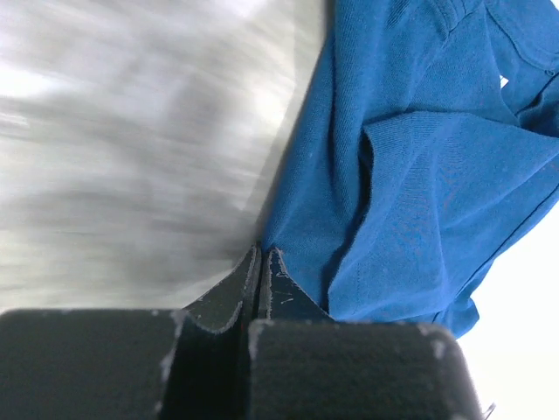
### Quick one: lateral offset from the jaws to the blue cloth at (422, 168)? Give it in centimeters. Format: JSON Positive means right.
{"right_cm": 7.8}

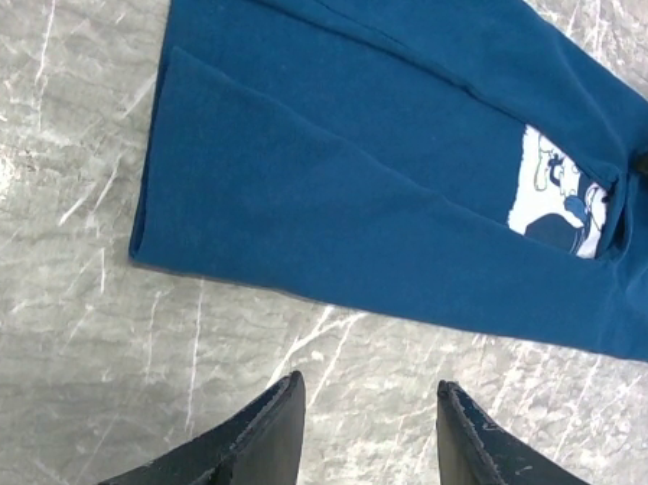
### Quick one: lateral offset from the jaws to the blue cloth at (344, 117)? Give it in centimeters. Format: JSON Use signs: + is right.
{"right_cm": -2.5}

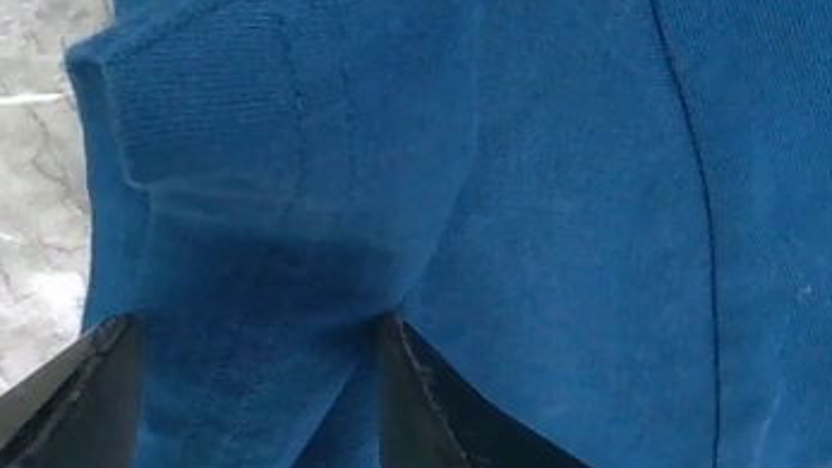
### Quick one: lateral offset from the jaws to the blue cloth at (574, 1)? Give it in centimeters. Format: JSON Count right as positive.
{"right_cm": 4.7}

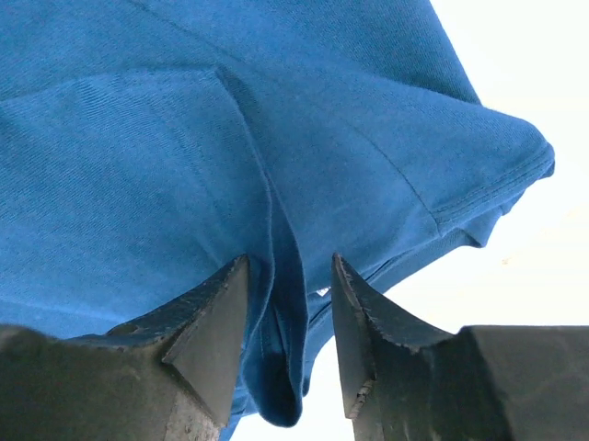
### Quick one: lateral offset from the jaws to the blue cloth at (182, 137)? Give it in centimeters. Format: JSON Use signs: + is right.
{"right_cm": -3.5}

